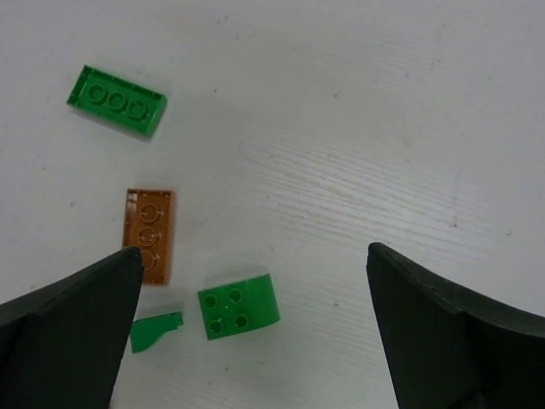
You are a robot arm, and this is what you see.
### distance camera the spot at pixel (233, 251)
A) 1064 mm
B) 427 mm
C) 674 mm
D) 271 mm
D

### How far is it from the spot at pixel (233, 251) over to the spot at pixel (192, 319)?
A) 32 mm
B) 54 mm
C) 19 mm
B

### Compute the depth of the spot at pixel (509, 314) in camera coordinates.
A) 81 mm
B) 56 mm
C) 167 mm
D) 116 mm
A

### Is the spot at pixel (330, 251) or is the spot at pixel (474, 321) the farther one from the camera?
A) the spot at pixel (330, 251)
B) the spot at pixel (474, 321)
A

